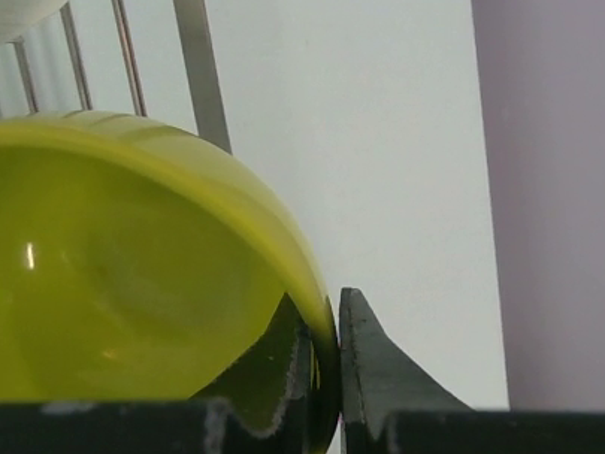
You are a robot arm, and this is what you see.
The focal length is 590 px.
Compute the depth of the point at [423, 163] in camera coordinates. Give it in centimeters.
About 46.2 cm
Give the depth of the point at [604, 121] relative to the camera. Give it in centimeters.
About 51.8 cm
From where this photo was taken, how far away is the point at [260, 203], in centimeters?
About 12.4 cm
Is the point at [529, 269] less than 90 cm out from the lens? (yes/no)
Yes
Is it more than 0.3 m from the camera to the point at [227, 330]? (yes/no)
No
